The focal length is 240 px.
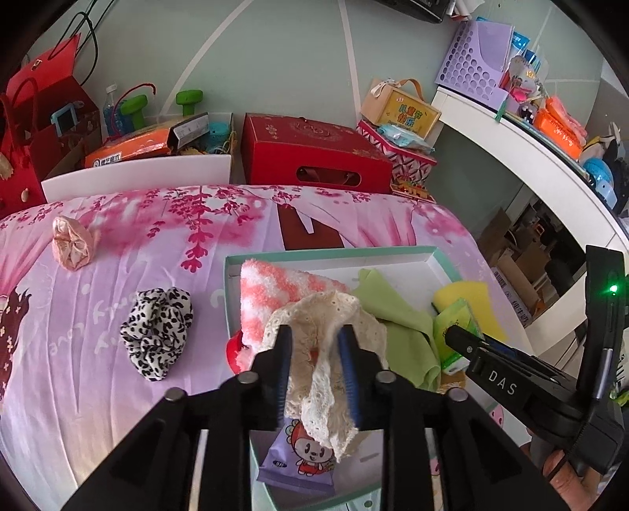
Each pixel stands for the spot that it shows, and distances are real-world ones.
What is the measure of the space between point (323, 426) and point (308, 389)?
2.1 centimetres

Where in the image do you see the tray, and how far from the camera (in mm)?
[334, 254], 271 mm

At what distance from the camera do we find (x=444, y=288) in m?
0.263

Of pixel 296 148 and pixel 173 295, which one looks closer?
pixel 173 295

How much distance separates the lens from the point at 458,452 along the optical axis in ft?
0.137

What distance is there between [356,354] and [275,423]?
1.68 inches

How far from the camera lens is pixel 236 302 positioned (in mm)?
226

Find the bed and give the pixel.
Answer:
(118, 393)

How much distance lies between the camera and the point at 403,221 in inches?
15.81

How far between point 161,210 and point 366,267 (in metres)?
0.288

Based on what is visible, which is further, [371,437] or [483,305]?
[483,305]

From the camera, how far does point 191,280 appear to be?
0.229 metres

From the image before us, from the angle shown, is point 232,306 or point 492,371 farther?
point 232,306

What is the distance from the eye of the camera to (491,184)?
3.446ft

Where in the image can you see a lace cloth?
[326, 377]

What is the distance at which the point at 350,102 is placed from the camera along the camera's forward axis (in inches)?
23.51

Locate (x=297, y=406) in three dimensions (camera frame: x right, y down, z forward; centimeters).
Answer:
(-0.8, 7.1, 11.2)

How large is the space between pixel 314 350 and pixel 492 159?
1.368m

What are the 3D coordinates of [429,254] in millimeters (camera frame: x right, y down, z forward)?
(175, -24, 335)

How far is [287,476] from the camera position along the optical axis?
0.376ft
